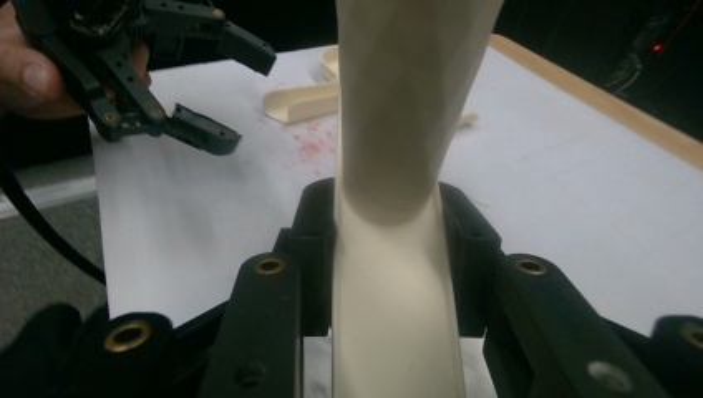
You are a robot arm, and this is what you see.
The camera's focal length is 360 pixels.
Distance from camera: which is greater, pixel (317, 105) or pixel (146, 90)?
Pixel (317, 105).
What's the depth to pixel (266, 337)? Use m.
Around 0.056 meters.
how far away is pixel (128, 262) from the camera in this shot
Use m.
Around 0.226 meters.
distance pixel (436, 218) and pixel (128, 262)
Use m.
Around 0.213 meters.
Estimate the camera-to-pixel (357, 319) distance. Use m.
Around 0.078 meters.
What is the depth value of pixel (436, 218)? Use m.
Around 0.094 meters.
